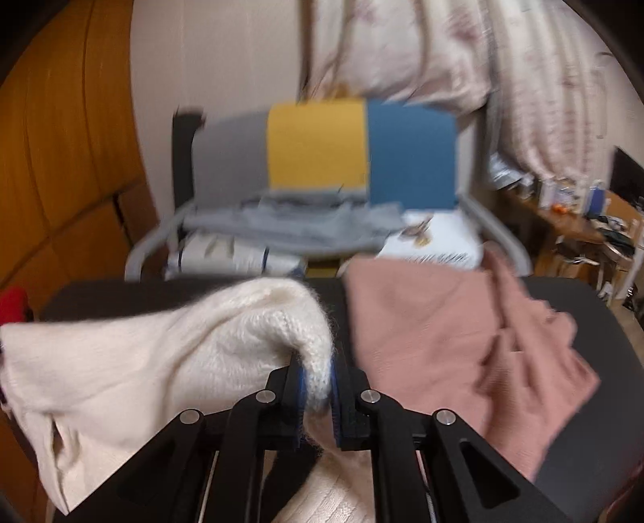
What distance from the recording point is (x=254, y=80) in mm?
861

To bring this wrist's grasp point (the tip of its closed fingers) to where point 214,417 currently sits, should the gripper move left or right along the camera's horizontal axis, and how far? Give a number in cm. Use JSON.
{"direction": "left", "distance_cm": 3.4}

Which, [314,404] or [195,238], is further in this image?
[195,238]

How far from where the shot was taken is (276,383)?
0.086 metres

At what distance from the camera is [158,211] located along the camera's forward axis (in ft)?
4.334

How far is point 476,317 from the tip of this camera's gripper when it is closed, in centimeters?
32.6

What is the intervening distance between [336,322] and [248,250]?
18.67 inches

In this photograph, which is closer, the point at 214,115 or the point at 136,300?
the point at 136,300

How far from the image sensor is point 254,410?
6.7cm

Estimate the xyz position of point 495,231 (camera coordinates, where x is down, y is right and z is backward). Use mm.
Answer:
(-155, 560, -619)

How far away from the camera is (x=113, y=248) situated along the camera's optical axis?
0.950 metres

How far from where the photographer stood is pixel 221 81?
0.852m

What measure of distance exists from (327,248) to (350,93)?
2.271 ft

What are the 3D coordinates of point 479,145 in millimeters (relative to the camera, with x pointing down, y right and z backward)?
(-660, 798, -882)

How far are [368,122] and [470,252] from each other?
59.1cm

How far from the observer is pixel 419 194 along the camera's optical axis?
2.834ft

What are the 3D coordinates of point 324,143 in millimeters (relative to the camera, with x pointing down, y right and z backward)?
(-512, 30, -824)

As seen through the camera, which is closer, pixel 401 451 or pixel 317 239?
pixel 401 451

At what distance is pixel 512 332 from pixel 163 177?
1654 millimetres

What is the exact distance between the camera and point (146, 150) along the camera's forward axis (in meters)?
1.061

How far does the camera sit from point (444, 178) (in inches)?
32.54

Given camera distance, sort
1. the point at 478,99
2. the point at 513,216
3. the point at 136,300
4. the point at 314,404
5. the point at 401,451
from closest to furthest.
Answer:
the point at 401,451, the point at 314,404, the point at 136,300, the point at 478,99, the point at 513,216

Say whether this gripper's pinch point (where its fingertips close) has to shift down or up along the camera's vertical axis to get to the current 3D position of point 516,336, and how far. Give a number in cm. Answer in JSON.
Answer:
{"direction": "down", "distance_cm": 5.0}

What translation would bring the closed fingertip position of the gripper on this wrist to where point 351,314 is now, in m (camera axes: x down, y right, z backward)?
(0.017, 0.056, -0.269)

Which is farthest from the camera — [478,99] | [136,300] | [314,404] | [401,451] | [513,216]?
[513,216]

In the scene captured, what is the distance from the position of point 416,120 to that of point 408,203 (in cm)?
34.6

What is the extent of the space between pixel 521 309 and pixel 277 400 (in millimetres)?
448
